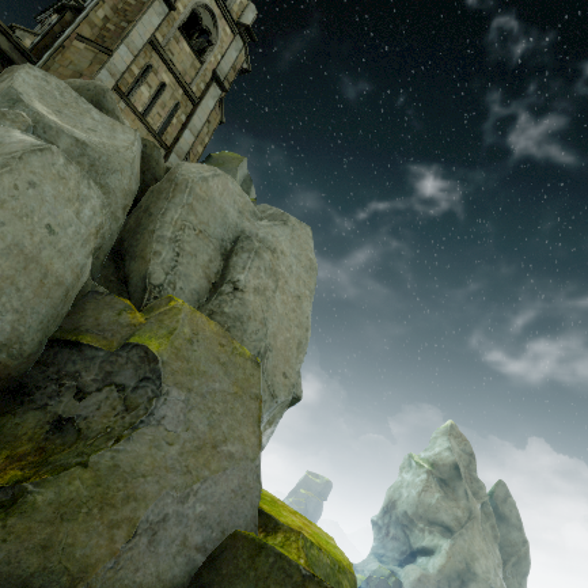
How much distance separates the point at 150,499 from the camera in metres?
7.72

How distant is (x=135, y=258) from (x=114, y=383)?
243 inches

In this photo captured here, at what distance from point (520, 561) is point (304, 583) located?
62352mm

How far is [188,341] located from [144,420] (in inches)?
90.7

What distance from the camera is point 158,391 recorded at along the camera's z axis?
905 centimetres

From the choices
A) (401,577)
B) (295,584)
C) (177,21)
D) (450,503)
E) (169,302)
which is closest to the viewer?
(295,584)

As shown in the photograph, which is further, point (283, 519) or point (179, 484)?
point (283, 519)

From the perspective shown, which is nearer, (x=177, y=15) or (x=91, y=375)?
(x=91, y=375)

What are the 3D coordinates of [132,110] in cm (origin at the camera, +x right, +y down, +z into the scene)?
(-706, -790, 2005)

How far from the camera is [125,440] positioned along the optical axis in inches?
322

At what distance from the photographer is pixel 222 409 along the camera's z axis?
9.93 metres

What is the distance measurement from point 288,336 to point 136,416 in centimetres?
950

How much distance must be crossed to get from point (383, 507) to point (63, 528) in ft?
189

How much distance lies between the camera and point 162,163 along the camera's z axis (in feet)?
57.2

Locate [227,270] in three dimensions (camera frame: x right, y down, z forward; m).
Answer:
(-2.39, -0.76, 15.87)

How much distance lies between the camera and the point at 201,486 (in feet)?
28.0

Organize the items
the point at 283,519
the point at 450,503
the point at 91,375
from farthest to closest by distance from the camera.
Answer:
1. the point at 450,503
2. the point at 283,519
3. the point at 91,375

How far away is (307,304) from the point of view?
1940 centimetres

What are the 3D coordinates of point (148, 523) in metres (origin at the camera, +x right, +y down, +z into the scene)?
(-2.60, 4.13, 7.50)

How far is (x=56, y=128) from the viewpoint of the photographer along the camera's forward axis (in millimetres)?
12357

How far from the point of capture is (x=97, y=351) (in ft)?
31.6

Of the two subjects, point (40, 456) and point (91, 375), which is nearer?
point (40, 456)

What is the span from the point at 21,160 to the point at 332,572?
10.8 meters
